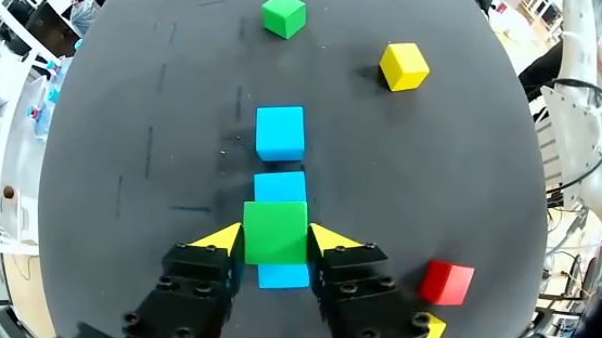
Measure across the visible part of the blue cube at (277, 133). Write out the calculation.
Real size ≈ 3.0 cm
Opposite edges: (256, 133), (303, 133)
Apparent size = 303 - 256 = 47 px
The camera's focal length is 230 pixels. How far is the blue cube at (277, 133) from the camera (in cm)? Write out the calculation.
Distance from the camera = focal length × real size / apparent size = 230 × 3.0 / 47 = 14.7 cm
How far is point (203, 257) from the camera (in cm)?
7.5
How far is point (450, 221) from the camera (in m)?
0.14
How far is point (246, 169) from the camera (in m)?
0.17
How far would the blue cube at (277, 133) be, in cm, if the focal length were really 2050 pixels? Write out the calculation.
Distance from the camera = focal length × real size / apparent size = 2050 × 3.0 / 47 = 130.9 cm
